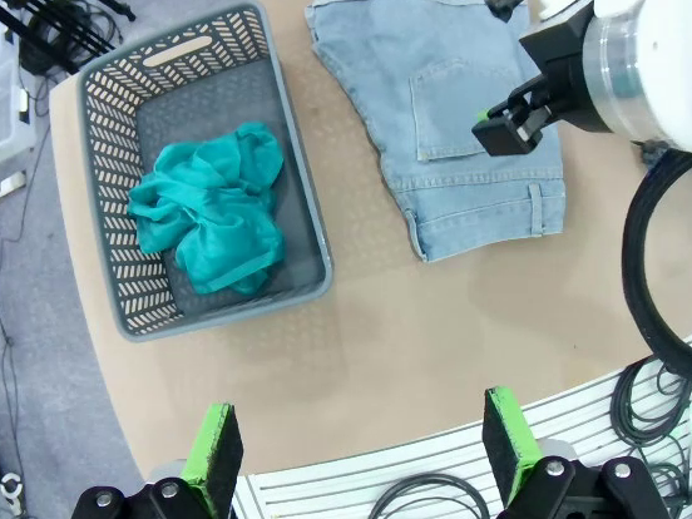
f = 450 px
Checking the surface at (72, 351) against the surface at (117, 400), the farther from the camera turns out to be the surface at (72, 351).
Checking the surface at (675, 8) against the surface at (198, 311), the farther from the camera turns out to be the surface at (198, 311).
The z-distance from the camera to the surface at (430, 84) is 49.0 cm.
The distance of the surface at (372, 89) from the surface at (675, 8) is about 38.5 cm.
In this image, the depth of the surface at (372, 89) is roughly 49.0 cm.
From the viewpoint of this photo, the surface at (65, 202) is 54.4 cm away.
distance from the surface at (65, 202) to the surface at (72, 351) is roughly 114.6 cm
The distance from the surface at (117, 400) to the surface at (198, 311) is 18.6 cm.
